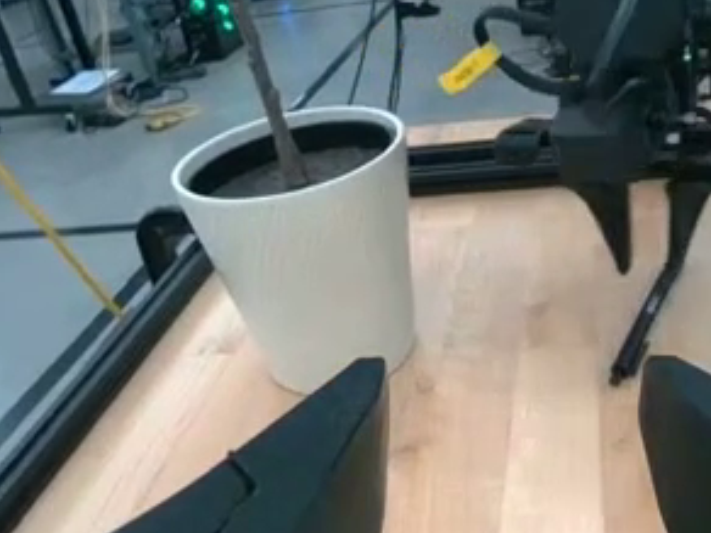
(1) please estimate depth for the spot at pixel (x=13, y=300)
Options: 52.6 inches | 105.2 inches
Solution: 105.2 inches
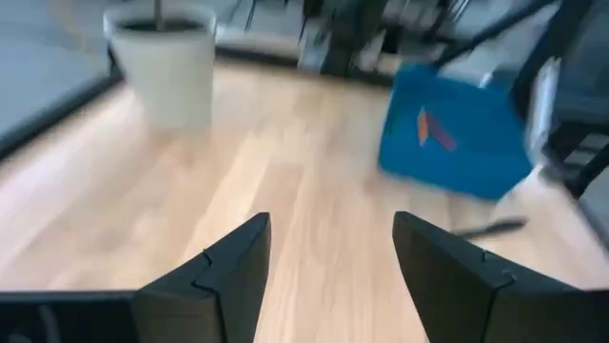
(2) please estimate depth for the spot at pixel (x=189, y=50)
Options: 3.1 inches | 31.0 inches | 6.6 inches | 14.3 inches
Solution: 14.3 inches
